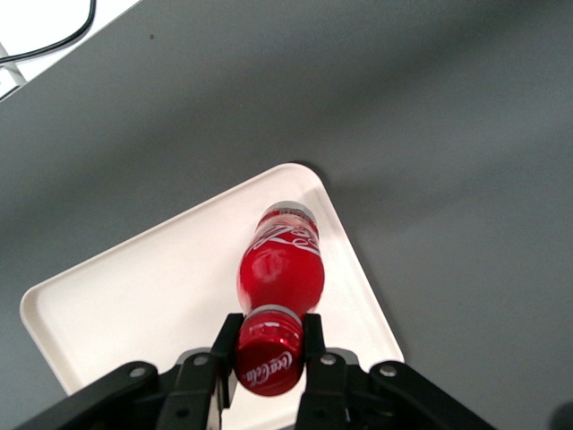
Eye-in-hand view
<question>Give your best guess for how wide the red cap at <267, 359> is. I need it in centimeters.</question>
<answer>Around 2.3 centimeters.</answer>
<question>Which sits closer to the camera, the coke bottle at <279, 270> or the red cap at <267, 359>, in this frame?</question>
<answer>The red cap.</answer>
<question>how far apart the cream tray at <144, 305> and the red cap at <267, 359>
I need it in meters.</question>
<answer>Around 0.301 meters.</answer>
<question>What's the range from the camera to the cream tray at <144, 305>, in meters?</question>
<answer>Around 0.377 meters.</answer>
